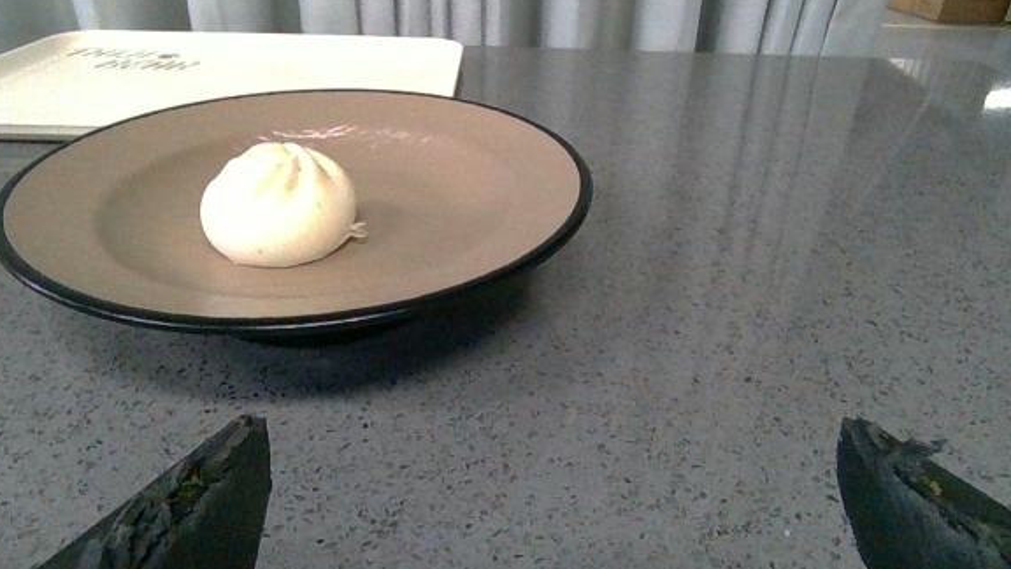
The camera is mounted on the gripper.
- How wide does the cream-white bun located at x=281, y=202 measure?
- Just about 58 mm.
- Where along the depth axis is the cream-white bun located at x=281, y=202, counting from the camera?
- It's about 250 mm away.
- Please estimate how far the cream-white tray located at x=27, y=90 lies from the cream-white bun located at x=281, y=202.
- Somewhere around 423 mm.
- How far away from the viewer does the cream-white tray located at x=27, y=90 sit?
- 540 mm from the camera.
